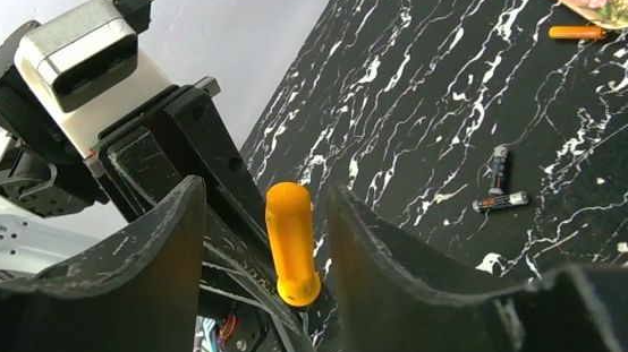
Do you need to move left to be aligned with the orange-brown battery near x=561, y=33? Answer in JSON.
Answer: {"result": false}
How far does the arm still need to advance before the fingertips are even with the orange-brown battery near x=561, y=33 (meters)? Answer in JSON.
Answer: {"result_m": 0.225}
